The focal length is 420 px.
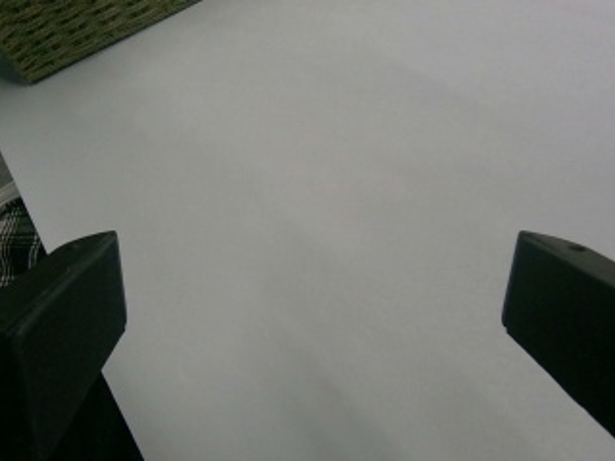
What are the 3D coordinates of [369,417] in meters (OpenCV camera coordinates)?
(0.027, 0.083, 0.188)

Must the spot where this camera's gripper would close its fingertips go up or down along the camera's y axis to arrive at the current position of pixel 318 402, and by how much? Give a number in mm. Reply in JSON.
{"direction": "down", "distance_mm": 73}

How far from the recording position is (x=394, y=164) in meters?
0.263

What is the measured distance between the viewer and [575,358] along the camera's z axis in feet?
0.271

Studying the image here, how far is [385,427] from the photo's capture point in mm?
185

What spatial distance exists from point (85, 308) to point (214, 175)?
20.6 centimetres

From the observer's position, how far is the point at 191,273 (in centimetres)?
23.4

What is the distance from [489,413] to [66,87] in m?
0.378

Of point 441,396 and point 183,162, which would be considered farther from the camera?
point 183,162

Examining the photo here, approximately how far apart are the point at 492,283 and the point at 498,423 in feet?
0.216

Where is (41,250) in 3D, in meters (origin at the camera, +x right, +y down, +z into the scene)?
(-0.228, 0.017, 0.338)

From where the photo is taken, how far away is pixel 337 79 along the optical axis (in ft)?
1.015

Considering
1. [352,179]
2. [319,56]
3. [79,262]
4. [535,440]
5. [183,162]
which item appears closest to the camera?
[79,262]

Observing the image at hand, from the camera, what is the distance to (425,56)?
1.028 feet

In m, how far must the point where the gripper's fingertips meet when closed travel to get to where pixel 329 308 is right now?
0.110

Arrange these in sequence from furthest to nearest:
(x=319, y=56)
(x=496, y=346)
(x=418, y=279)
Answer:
(x=319, y=56)
(x=418, y=279)
(x=496, y=346)

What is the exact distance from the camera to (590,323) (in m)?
0.079

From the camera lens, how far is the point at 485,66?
301 millimetres

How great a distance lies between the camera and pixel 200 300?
0.225 metres

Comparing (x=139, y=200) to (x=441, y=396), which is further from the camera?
(x=139, y=200)

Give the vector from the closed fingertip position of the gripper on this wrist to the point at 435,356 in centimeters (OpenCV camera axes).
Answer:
(5.9, 5.2, 8.7)

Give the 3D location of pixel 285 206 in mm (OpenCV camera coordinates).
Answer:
(-14, -15, 253)

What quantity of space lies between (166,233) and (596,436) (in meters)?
0.231

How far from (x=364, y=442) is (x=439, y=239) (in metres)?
0.111

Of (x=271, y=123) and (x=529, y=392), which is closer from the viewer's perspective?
(x=529, y=392)

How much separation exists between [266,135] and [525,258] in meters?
0.219

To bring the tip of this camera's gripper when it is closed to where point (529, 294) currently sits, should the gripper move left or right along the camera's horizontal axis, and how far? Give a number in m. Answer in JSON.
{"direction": "right", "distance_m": 0.048}
